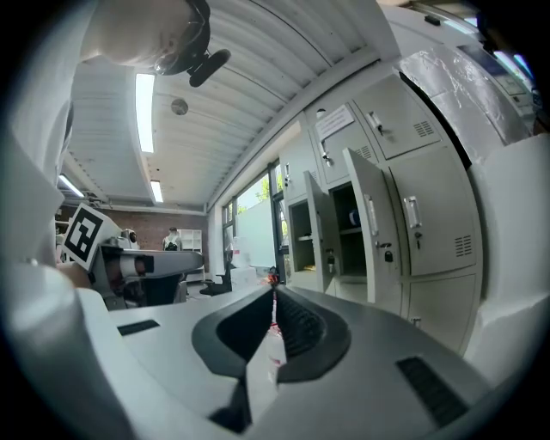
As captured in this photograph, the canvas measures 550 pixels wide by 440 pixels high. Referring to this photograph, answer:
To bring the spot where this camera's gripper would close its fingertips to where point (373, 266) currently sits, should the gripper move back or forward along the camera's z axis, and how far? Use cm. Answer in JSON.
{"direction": "forward", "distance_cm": 14.1}

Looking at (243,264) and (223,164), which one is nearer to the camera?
(243,264)

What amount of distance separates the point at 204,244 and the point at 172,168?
113.42 inches

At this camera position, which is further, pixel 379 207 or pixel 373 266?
pixel 379 207

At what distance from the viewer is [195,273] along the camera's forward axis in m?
3.75

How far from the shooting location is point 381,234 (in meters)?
0.30

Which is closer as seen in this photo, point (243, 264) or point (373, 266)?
point (373, 266)

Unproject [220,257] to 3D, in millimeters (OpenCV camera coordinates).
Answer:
(-1779, 1196, 3827)

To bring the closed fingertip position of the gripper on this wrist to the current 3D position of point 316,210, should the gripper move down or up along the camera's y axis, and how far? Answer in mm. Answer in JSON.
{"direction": "up", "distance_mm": 84}

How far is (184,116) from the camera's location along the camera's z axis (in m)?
1.29

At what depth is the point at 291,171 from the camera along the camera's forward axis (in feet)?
2.71

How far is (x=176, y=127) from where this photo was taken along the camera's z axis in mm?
1415

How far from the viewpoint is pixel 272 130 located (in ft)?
5.47

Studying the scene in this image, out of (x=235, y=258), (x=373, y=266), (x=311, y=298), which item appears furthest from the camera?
(x=235, y=258)

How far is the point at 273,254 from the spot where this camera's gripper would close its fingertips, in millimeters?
2141

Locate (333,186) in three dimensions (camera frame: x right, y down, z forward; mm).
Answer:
(279, -160, 592)

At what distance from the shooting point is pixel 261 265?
2.44 metres

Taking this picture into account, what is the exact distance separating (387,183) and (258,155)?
2102 mm

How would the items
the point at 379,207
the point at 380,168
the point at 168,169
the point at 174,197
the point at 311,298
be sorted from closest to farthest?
the point at 311,298 → the point at 379,207 → the point at 380,168 → the point at 168,169 → the point at 174,197

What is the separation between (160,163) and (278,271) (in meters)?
3.16

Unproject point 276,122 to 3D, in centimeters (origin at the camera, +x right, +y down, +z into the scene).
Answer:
(-0.5, -137.0, 157.5)

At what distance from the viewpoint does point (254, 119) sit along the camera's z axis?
1.62 m

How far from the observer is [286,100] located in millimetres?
1368

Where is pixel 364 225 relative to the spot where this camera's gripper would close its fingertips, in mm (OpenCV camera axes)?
(218, -39, 169)

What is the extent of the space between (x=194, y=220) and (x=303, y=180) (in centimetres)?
477.5

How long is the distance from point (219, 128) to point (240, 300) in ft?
7.63

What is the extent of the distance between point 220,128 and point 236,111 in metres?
0.40
